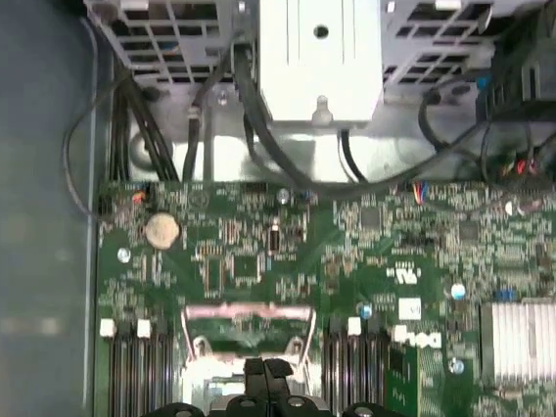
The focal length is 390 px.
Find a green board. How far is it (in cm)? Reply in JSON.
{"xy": [260, 269], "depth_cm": 22.9}
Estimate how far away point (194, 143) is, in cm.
24.9
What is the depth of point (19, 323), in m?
0.156
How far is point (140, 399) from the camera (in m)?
0.224
